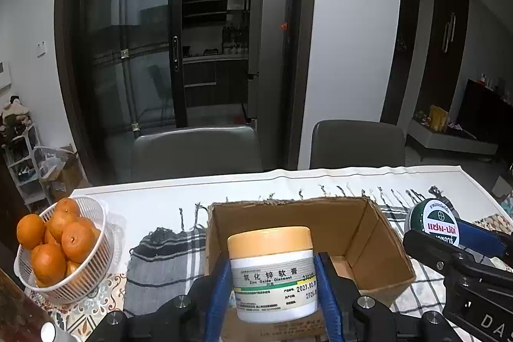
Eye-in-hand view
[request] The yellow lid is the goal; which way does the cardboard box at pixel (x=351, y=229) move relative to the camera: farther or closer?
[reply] closer
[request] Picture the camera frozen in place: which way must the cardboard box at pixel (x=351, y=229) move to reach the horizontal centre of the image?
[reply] left
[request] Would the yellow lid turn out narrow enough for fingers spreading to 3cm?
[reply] yes
